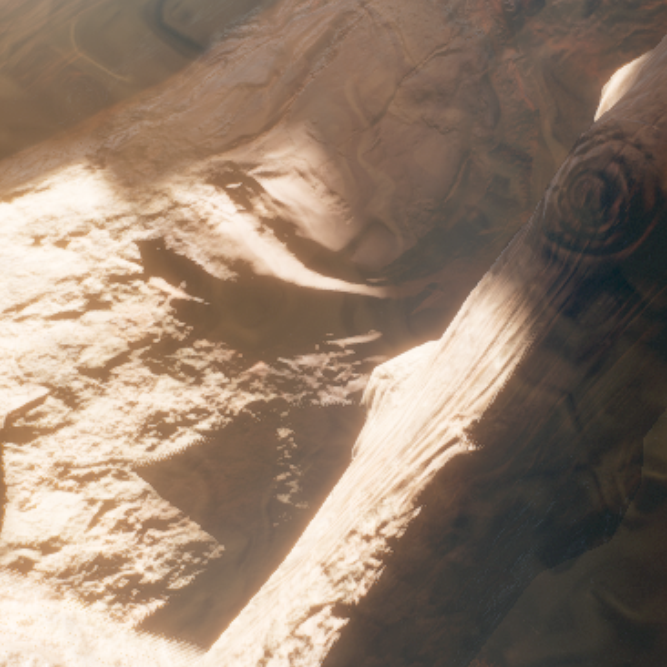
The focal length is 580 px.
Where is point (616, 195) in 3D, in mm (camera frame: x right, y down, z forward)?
(430, -208, 826)

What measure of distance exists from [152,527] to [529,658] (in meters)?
0.95

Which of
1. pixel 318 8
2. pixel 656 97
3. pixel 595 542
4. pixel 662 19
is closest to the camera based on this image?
pixel 656 97

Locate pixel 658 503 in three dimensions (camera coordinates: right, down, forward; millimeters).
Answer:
(762, 396, 1300)

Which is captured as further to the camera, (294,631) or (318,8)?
(318,8)

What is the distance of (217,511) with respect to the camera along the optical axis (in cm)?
138

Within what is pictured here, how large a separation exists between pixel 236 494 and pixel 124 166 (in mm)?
888

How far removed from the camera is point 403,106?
143 cm

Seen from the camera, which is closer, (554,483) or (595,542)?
(554,483)

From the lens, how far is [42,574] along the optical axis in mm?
1233

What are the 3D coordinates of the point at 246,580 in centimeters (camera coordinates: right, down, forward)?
(-19, 57, 142)

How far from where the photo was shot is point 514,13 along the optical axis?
53.2 inches

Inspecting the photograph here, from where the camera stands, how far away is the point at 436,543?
0.98 m

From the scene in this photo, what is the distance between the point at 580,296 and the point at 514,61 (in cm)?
75

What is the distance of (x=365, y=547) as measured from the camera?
102 centimetres

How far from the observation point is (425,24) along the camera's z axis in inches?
56.5

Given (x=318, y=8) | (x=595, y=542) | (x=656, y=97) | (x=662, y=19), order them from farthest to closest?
(x=318, y=8) > (x=662, y=19) > (x=595, y=542) > (x=656, y=97)

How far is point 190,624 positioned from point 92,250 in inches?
34.7

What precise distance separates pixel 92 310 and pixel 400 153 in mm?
817

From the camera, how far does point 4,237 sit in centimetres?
155

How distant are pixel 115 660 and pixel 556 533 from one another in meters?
0.87

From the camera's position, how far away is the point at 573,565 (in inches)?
53.0

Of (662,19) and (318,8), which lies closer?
(662,19)
